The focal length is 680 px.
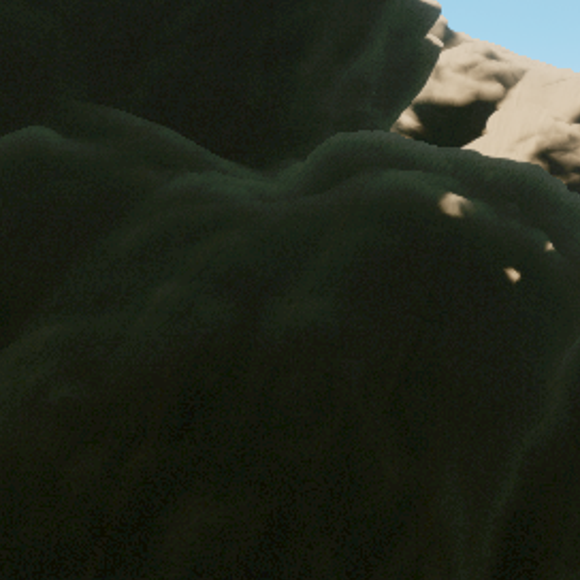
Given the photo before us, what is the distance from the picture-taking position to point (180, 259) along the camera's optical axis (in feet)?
56.5

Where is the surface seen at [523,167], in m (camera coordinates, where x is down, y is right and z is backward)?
(-3.79, 7.23, -19.98)

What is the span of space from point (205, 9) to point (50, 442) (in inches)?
795

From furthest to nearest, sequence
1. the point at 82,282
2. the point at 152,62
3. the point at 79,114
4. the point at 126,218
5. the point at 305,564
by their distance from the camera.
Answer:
the point at 152,62 → the point at 79,114 → the point at 126,218 → the point at 82,282 → the point at 305,564

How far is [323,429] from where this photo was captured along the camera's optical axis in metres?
13.1

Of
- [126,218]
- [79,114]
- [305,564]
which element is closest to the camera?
[305,564]

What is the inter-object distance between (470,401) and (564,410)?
22.4 feet

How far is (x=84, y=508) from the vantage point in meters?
13.3

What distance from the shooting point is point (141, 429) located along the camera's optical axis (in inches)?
566

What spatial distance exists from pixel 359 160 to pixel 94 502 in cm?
1143

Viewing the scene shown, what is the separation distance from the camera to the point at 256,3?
91.3 feet

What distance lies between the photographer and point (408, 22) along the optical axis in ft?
154

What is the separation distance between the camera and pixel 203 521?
42.1 feet

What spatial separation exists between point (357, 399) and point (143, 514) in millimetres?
4240

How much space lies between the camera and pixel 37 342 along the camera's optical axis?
1643 centimetres

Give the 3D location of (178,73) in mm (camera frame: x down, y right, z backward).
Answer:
(-9221, -4622, -28533)

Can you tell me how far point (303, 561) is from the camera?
12319mm

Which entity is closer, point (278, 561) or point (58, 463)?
point (278, 561)

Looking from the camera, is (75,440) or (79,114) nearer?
(75,440)

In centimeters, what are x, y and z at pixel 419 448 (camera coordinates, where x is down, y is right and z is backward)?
(288, 250, -1322)

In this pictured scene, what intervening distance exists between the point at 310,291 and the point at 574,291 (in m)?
6.50

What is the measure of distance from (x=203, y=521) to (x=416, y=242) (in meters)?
6.86
